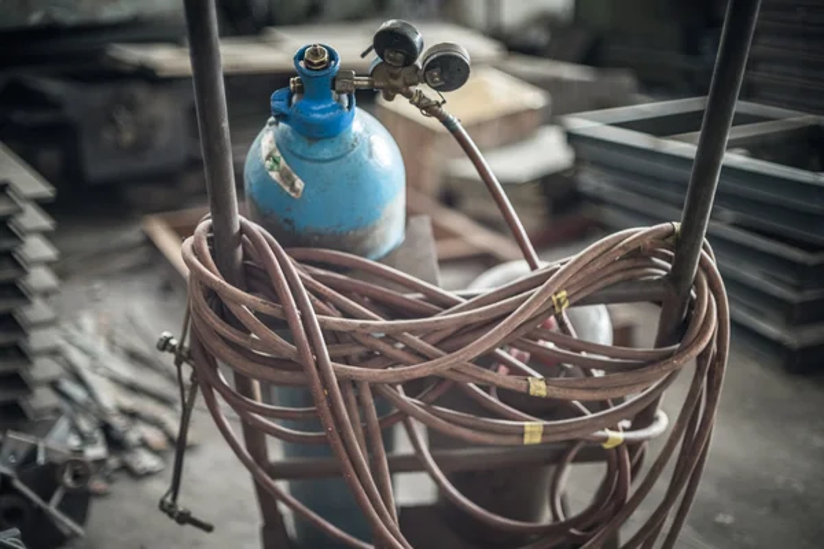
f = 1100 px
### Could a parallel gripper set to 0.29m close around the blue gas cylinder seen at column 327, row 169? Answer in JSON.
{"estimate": true}

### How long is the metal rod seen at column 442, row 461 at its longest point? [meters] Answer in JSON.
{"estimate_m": 0.47}

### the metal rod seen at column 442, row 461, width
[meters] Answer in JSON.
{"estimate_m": 0.03}

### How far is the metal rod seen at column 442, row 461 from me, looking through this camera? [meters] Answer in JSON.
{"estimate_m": 1.55}

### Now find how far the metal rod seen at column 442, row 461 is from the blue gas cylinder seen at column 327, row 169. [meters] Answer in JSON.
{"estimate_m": 0.45}

